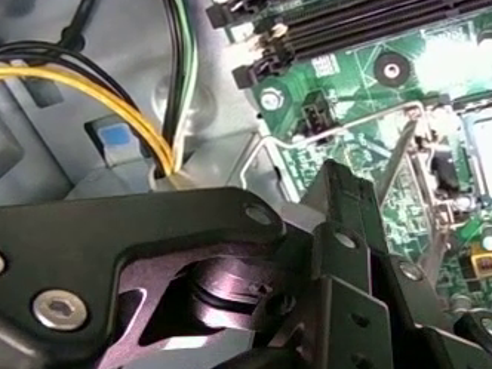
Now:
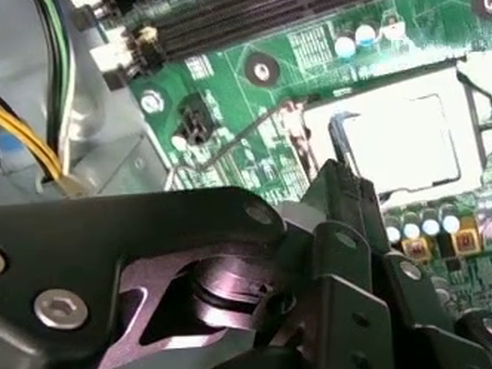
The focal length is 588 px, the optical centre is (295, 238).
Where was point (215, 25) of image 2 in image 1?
[349, 24]
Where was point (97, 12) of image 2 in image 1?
[233, 9]
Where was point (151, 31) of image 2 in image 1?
[283, 29]
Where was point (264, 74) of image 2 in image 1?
[394, 74]
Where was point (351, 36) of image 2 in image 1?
out of view
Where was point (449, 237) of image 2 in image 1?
out of view
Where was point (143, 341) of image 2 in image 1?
on the gripper
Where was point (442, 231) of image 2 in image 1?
out of view
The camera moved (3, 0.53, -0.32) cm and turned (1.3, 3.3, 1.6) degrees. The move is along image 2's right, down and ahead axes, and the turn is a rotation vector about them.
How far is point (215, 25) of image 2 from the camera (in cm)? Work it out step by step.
Match in image 1: (349, 24)
Lens distortion: small
Without the rotation = (349, 24) rotated by (-1.3, -3.3, -1.6) degrees = (309, 39)
Disparity in x = 309 - 215 = 94 px
Pixels from centre = 309 - 295 = 14 px
Depth = (focal length * move right - pixels from centre * move ahead) / disparity = (588 * 3 - 14 * (-0.32)) / 94 = (1764 - (-4.48)) / 94 = 1768.48 / 94 = 18.8 cm
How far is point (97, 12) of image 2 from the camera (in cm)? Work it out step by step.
Match in image 1: (233, 9)
Lens distortion: small
Without the rotation = (233, 9) rotated by (-1.3, -3.3, -1.6) degrees = (193, 25)
Disparity in x = 193 - 97 = 96 px
Pixels from centre = 193 - 295 = -102 px
Depth = (focal length * move right - pixels from centre * move ahead) / disparity = (588 * 3 - (-102) * (-0.32)) / 96 = (1764 - 32.64) / 96 = 1731.36 / 96 = 18.0 cm
